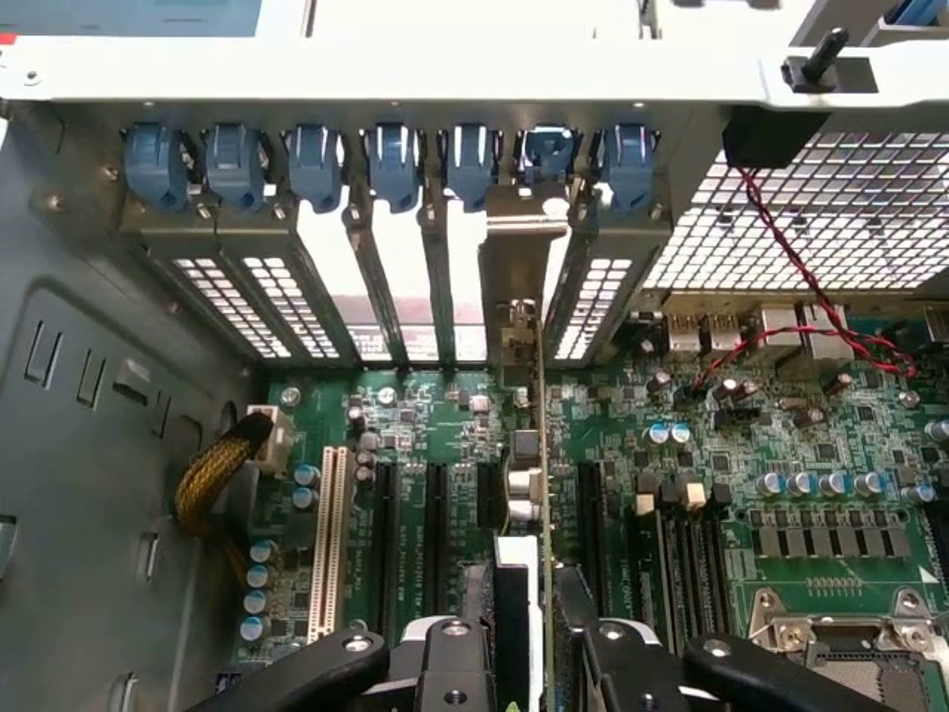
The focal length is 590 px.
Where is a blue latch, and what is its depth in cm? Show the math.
Position in the image: (156, 171)
Edges: (156, 125), (156, 209)
Apparent span = 209 - 125 = 84 px
Actual span ≈ 2.1 cm
Distance from the camera = focal length * actual span / apparent span = 590 * 2.1 / 84 = 14.8 cm
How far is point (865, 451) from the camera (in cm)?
24.6
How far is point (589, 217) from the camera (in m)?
0.158
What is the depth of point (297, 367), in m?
0.256
